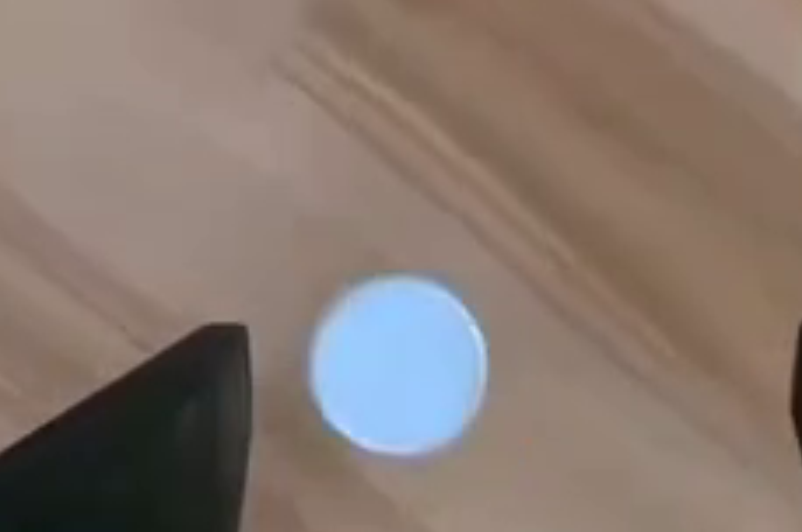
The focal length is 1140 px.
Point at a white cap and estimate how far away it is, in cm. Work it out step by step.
Location: (401, 334)
Opposite edges: (397, 274), (397, 453)
Size in pixels = 453 − 274 = 179 px
Physical size ≈ 3.5 cm
Depth = focal length × physical size / size in pixels = 1140 × 3.5 / 179 = 22.3 cm
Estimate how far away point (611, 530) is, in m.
0.225
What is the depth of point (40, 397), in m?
0.230
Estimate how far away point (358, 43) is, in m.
0.229
